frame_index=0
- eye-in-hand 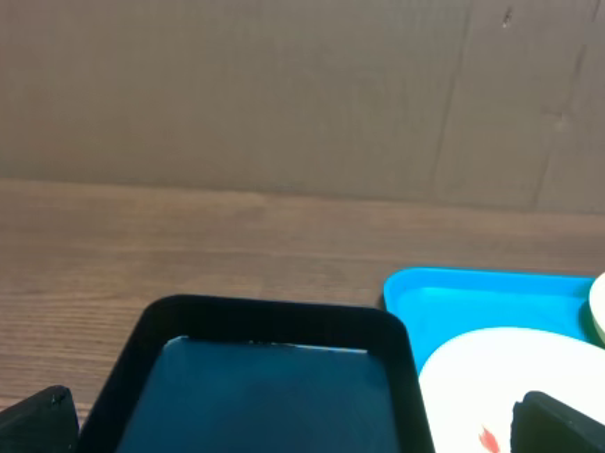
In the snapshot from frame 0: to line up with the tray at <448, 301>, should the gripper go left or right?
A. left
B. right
B
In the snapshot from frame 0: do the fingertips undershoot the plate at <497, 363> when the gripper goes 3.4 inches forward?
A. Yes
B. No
A
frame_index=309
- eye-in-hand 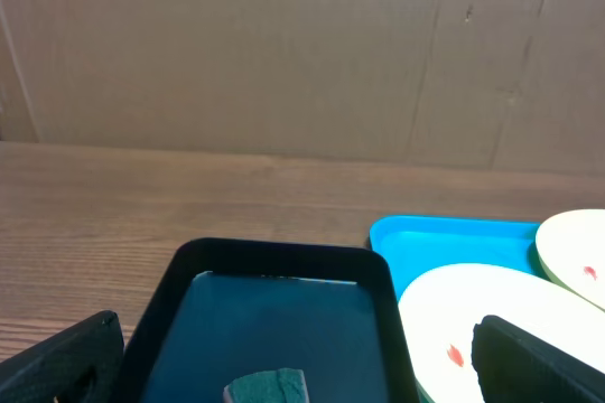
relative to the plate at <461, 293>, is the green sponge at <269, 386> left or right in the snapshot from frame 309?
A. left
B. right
A
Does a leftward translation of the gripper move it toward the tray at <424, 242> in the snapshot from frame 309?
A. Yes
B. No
B
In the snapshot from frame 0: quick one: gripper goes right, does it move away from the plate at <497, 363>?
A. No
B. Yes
A
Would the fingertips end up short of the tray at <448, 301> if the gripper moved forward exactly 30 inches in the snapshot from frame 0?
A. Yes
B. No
B
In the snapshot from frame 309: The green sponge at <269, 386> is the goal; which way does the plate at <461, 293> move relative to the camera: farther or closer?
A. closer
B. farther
A
